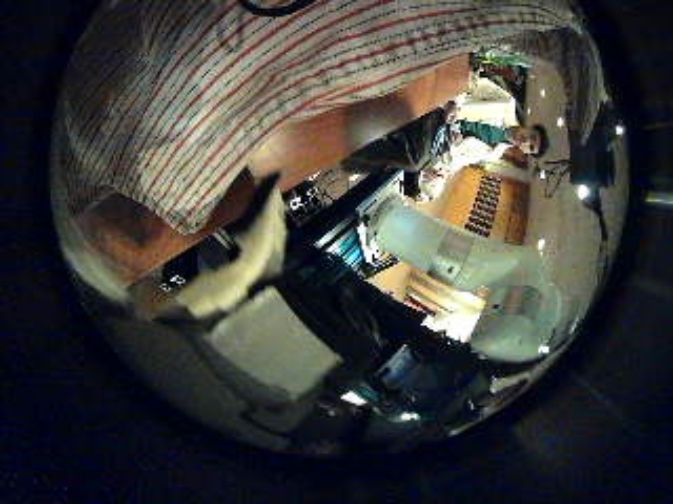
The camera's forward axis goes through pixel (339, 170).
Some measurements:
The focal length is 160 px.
Camera distance of the point at (423, 150), in centimetres? Tell me briefly.
I'd say 64.7 centimetres.
Report the depth value at the point at (360, 208). [centimetres] Tell me briefly.
23.6 centimetres.
depth of the point at (436, 190)
[centimetres] Tell me briefly.
I'd estimate 73.2 centimetres.
In three-dimensional space, how far apart are the point at (398, 267) and the point at (472, 200), in centimetres? Tell me briefly.
344.5 centimetres or so.
